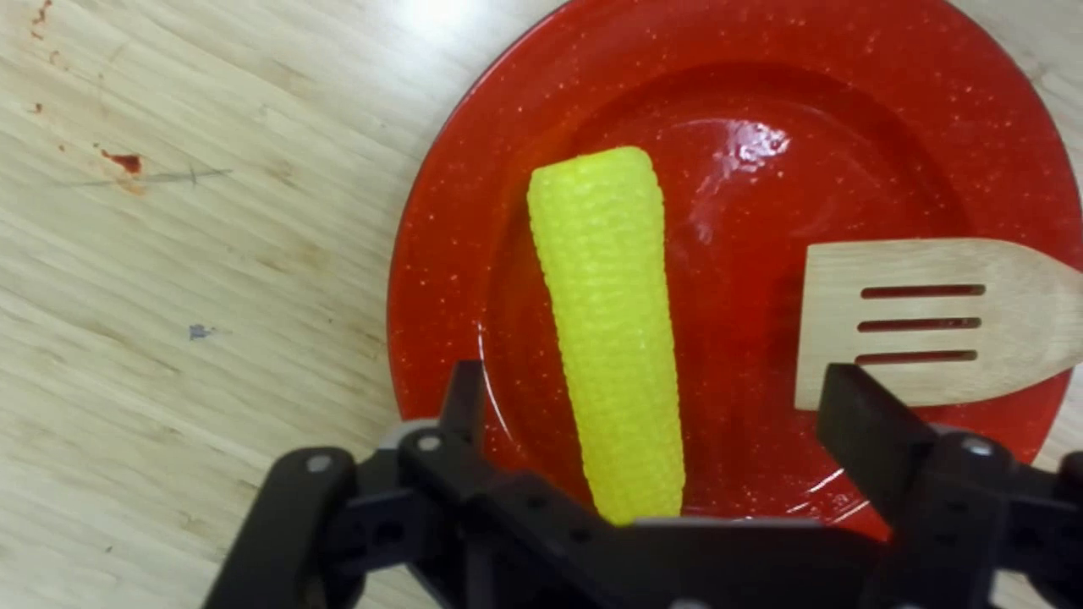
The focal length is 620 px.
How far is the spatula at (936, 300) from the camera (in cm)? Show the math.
Physical span ≈ 6.0 cm
Opposite edges: (935, 239), (940, 405)
Span in the image = √((940 - 935)² + (405 - 239)²) = 166 px
Depth = focal length · physical span / span in the image = 620 · 6.0 / 166 = 22.4 cm
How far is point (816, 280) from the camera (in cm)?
20.7
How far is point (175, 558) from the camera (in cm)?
26.0
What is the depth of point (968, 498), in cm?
9.3
